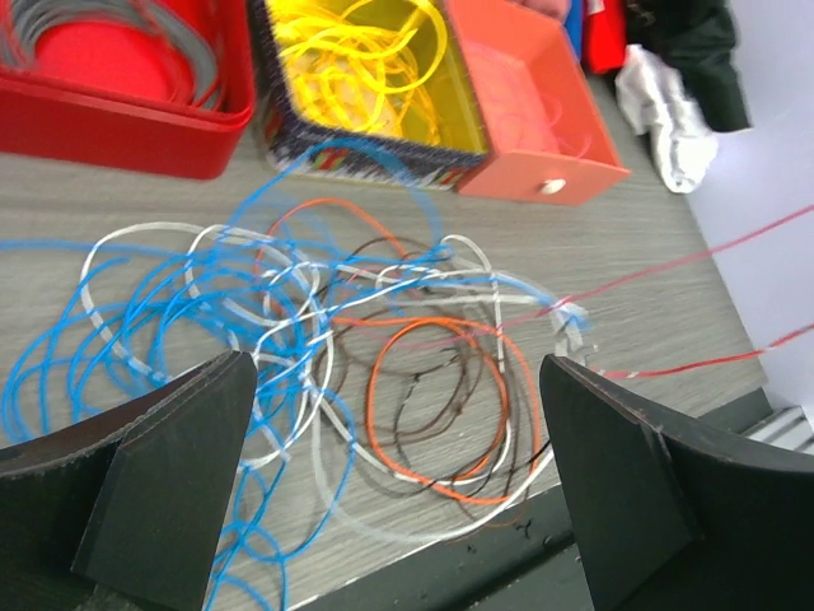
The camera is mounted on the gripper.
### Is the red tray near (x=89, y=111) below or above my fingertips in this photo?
above

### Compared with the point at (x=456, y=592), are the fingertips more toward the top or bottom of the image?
top

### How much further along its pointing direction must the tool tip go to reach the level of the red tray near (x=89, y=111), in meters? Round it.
0.14m

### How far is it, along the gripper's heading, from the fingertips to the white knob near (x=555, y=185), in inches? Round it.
12in

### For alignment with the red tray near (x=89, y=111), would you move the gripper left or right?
left

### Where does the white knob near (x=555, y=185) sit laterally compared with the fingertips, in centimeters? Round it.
right by 14cm

